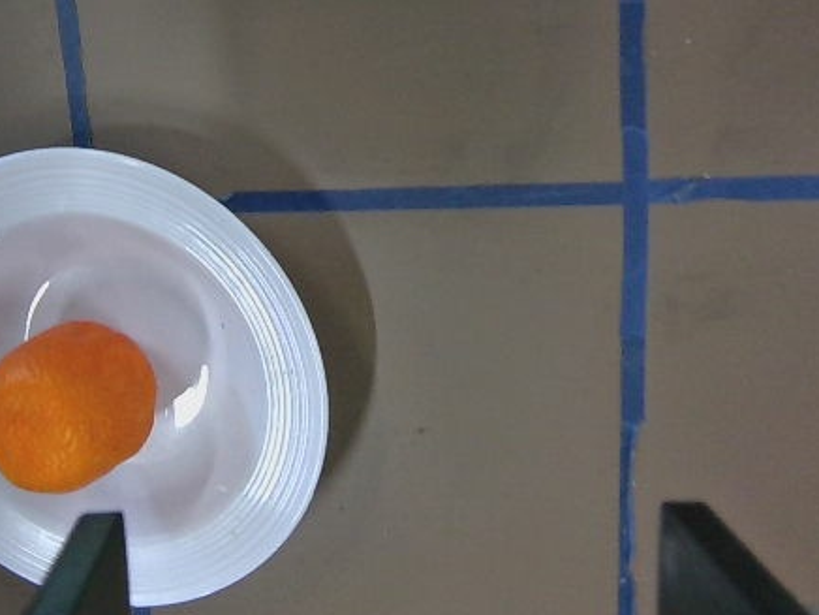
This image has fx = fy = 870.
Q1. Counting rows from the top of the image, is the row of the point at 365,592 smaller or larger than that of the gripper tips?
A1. larger

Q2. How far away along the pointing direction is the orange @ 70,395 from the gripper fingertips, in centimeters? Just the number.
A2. 19.9

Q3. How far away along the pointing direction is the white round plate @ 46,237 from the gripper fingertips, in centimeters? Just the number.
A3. 24.2

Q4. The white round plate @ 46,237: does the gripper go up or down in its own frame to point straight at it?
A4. up

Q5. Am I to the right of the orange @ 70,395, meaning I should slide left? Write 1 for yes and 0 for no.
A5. 1

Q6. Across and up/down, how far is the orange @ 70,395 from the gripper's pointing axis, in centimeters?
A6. left: 11.8, down: 3.8

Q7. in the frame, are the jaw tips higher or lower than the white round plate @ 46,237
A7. lower

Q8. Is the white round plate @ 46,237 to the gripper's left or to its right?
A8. left

